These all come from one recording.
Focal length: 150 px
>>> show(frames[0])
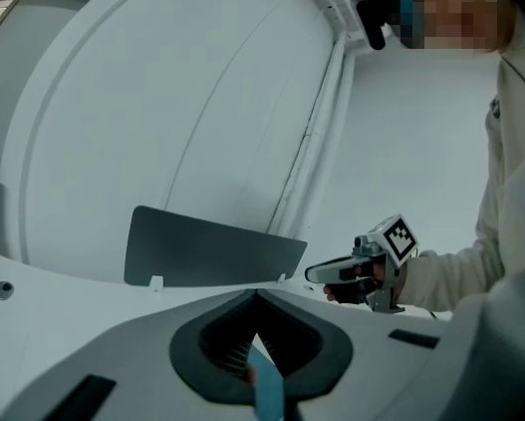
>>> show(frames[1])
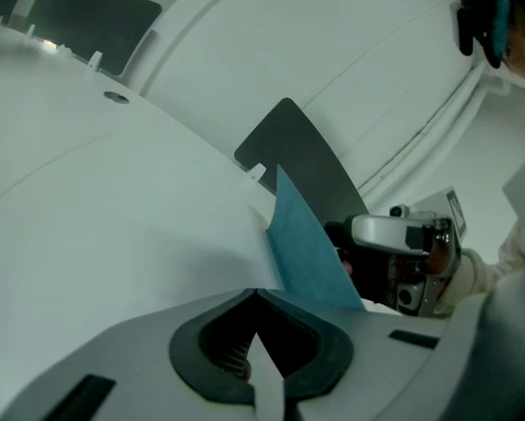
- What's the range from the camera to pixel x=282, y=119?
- It's 39.9 cm away.
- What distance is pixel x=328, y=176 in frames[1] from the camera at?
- Around 53.0 cm.
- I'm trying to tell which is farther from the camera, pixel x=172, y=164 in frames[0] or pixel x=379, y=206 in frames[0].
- Probably pixel x=379, y=206 in frames[0].
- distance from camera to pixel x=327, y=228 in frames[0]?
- It's roughly 97.1 cm from the lens.
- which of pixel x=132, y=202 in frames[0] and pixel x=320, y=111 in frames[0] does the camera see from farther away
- I think pixel x=320, y=111 in frames[0].
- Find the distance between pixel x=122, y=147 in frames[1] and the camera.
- The camera is 17.2 cm from pixel x=122, y=147 in frames[1].
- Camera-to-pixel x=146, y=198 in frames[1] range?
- Roughly 15.9 cm from the viewpoint.
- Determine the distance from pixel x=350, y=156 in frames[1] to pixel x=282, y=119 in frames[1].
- My estimate is 42.2 cm.
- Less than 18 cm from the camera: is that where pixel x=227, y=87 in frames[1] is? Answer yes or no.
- No
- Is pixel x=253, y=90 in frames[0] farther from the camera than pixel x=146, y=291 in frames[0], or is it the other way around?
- Pixel x=253, y=90 in frames[0] lies farther out.
